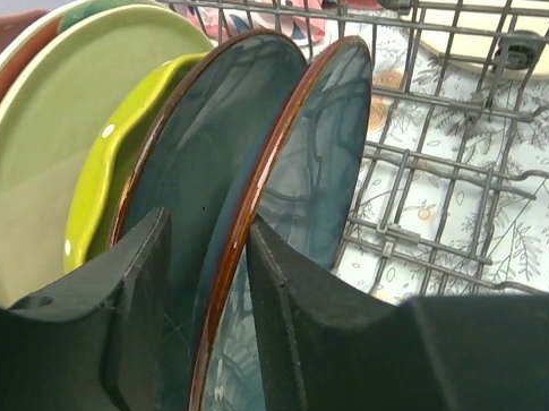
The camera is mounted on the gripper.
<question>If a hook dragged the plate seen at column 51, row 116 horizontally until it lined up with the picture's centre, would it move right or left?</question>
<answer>right</answer>
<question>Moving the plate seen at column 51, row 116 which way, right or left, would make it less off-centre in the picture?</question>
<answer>right</answer>
